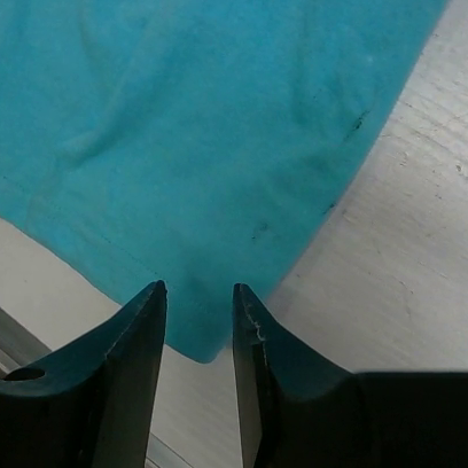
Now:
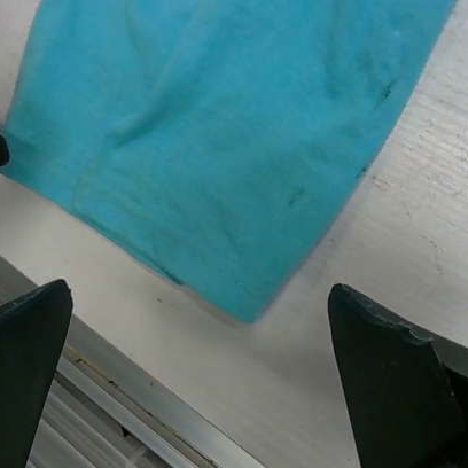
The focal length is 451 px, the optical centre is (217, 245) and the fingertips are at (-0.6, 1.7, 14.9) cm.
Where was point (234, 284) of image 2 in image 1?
[191, 324]
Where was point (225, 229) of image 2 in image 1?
[184, 264]
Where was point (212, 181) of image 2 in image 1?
[172, 210]
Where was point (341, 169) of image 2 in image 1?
[307, 204]
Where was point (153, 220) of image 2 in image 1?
[109, 249]
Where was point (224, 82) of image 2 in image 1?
[183, 100]
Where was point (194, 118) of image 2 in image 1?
[152, 139]
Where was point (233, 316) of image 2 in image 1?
[190, 357]
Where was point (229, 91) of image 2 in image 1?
[190, 111]
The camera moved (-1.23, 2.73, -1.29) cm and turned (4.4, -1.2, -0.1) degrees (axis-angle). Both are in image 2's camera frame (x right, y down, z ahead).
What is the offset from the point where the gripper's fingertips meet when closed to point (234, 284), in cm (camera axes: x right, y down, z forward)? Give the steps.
Same point in image 1: (191, 324)
Lens distortion: small
With the camera's turn undone = (191, 324) rotated by (-4.4, 1.2, 0.1) degrees = (200, 360)
Parallax in y = 360 − 284 = 76 px
Pixels from centre = 360 − 245 = 115 px
Depth = (focal length × move down − pixels from centre × move ahead) ÷ parallax = (451 × 2.73 − 115 × (-1.29)) ÷ 76 = (1231.23 − (-148.35)) ÷ 76 = 1379.58 ÷ 76 = 18.2 cm
Right of the camera = (x − centre x) × depth ÷ focal length = (234 − 217) × 18.2 ÷ 451 = 0.7 cm
Down from the camera = (y − centre y) × depth ÷ focal length = (284 − 245) × 18.2 ÷ 451 = 1.6 cm
From the fingertips = (right, down, depth) − fingertips = (0.7, 1.6, 18.2) − (-0.6, 1.7, 14.9) = (1.3, -0.1, 3.3) cm
Between the fingers? no
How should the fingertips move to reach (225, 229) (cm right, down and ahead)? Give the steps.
Same point in image 1: (184, 264)
Lens distortion: small
With the camera's turn undone = (184, 264) rotated by (-4.4, 1.2, 0.1) degrees = (193, 299)
Parallax in y = 299 − 229 = 70 px
Pixels from centre = 299 − 245 = 54 px
Depth = (focal length × move down − pixels from centre × move ahead) ÷ parallax = (451 × 2.73 − 54 × (-1.29)) ÷ 70 = (1231.23 − (-69.66)) ÷ 70 = 1300.89 ÷ 70 = 18.6 cm
Right of the camera = (x − centre x) × depth ÷ focal length = (225 − 217) × 18.6 ÷ 451 = 0.3 cm
Down from the camera = (y − centre y) × depth ÷ focal length = (229 − 245) × 18.6 ÷ 451 = -0.7 cm
From the fingertips = (right, down, depth) − fingertips = (0.3, -0.7, 18.6) − (-0.6, 1.7, 14.9) = (0.9, -2.4, 3.7) cm
Between the fingers? no
